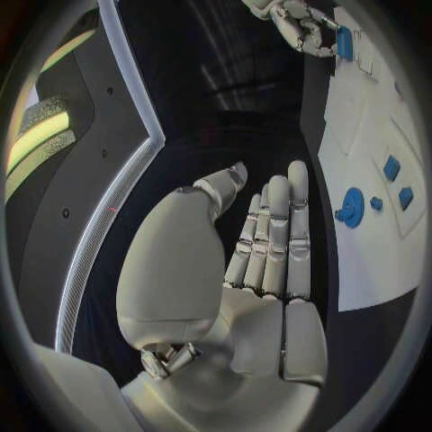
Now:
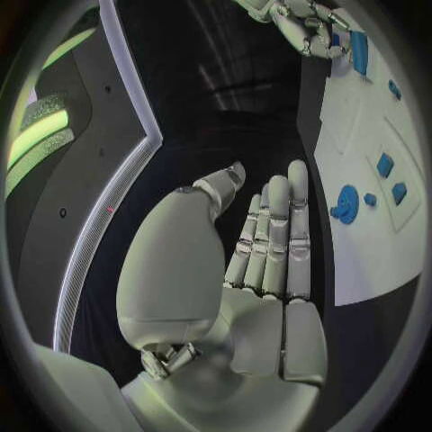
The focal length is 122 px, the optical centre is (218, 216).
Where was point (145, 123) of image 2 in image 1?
[147, 124]
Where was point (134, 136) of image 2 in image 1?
[137, 137]
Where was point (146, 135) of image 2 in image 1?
[148, 136]
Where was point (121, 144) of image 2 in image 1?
[123, 145]
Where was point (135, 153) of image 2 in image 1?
[137, 154]
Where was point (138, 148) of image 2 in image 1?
[140, 148]
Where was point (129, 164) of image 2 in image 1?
[131, 164]
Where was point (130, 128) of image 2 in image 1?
[132, 128]
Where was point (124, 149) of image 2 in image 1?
[127, 150]
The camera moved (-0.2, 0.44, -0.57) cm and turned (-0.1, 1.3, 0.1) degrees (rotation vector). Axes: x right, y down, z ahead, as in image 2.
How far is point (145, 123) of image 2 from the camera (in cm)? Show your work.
Same point in image 1: (147, 124)
Lens distortion: too large to triangulate
Depth by eye ~ 120.6 cm
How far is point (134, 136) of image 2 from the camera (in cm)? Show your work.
Same point in image 1: (137, 137)
Lens distortion: too large to triangulate
Depth by eye ~ 111.0 cm
